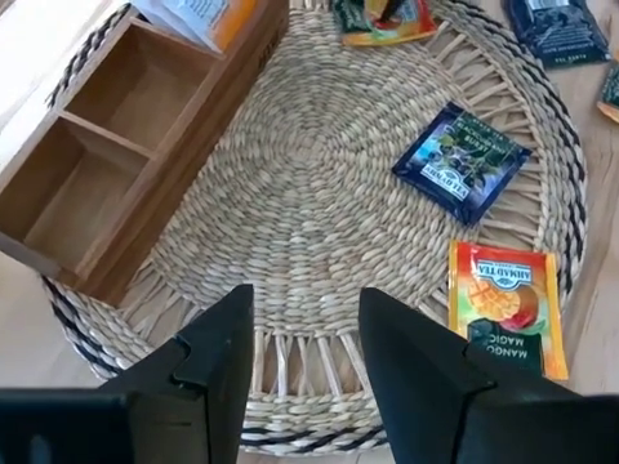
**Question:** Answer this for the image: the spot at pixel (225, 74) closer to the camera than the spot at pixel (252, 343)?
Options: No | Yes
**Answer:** No

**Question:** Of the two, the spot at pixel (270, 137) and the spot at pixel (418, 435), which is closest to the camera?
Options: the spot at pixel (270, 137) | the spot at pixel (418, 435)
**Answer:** the spot at pixel (418, 435)

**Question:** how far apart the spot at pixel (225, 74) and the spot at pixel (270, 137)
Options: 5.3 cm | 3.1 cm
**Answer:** 5.3 cm

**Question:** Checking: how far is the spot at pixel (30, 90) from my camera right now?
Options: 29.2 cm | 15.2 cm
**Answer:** 29.2 cm

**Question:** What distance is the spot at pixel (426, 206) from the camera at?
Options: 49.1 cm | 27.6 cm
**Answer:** 27.6 cm

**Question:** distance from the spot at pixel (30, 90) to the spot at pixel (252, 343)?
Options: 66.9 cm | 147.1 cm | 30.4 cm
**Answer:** 30.4 cm

